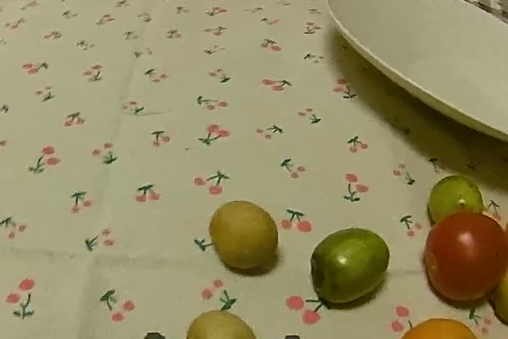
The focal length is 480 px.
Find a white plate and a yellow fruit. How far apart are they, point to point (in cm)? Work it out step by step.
White plate: at (444, 49), depth ≈ 32.8 cm
Yellow fruit: at (242, 231), depth ≈ 18.1 cm
Offset in the image plane ≈ 21.6 cm
Depth offset = 32.8 - 18.1 = 14.7 cm
Total distance = sqrt(offset in the image plane^2 + depth offset^2) = sqrt(21.6^2 + 14.7^2) = 26.1 cm
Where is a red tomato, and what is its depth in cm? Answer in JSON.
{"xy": [465, 251], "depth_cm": 17.3}
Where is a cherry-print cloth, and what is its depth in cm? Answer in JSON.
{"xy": [9, 207], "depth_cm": 20.0}
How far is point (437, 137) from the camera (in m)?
0.261
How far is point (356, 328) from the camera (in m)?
0.180
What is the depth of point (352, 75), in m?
0.291
